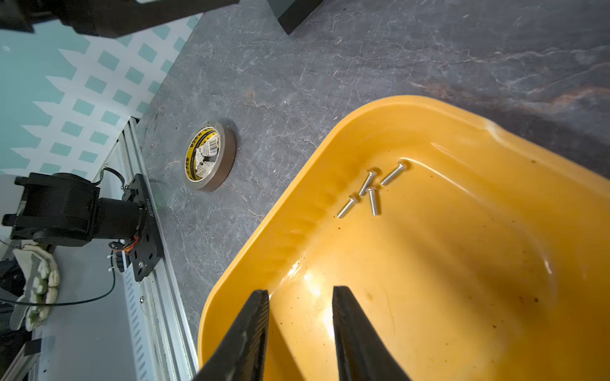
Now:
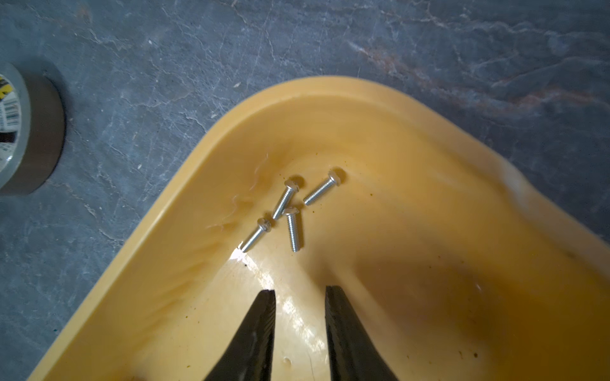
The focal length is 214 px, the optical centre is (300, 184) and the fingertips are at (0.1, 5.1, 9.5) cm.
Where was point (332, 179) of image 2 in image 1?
[401, 166]
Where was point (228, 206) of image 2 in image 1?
[330, 188]
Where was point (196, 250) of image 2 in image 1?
[308, 216]
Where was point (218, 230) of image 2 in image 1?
[323, 204]
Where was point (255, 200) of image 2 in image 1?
[347, 184]
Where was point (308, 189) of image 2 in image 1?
[383, 175]
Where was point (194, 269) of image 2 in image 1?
[306, 229]
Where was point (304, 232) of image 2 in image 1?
[381, 204]
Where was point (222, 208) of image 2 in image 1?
[326, 189]
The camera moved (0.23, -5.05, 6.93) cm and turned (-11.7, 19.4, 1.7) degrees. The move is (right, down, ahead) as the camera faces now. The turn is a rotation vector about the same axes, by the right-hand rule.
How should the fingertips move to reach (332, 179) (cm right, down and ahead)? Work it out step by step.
Same point in image 1: (401, 166)
Lens distortion: small
Without the rotation = (401, 166) rotated by (11.7, -19.4, -1.7) degrees = (323, 122)
Shift in y = 122 - 179 = -57 px
Pixels from centre = 122 - 184 = -62 px
Depth = (focal length · move down - pixels from centre · move ahead) / shift = (214 · (-5.05) - (-62) · 6.93) / (-57) = (-1080.7 - (-429.66)) / (-57) = -651.04 / (-57) = 11.4 cm
Right of the camera = (x - centre x) · depth / focal length = (332 - 300) · 11.4 / 214 = 1.7 cm
Down from the camera = (y - centre y) · depth / focal length = (179 - 184) · 11.4 / 214 = -0.3 cm
Offset = (right, down, depth) - fingertips = (1.7, -0.3, 11.4) - (0.1, 5.1, 9.5) = (1.6, -5.4, 1.9) cm
Between the fingers? no
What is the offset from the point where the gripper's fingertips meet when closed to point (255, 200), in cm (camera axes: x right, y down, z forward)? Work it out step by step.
Same point in image 1: (347, 184)
Lens distortion: small
Without the rotation = (347, 184) rotated by (11.7, -19.4, -1.7) degrees = (273, 139)
Shift in y = 139 - 200 = -61 px
Pixels from centre = 139 - 184 = -45 px
Depth = (focal length · move down - pixels from centre · move ahead) / shift = (214 · (-5.05) - (-45) · 6.93) / (-61) = (-1080.7 - (-311.85)) / (-61) = -768.85 / (-61) = 12.6 cm
Right of the camera = (x - centre x) · depth / focal length = (255 - 300) · 12.6 / 214 = -2.6 cm
Down from the camera = (y - centre y) · depth / focal length = (200 - 184) · 12.6 / 214 = 0.9 cm
Offset = (right, down, depth) - fingertips = (-2.6, 0.9, 12.6) - (0.1, 5.1, 9.5) = (-2.7, -4.2, 3.1) cm
Between the fingers? no
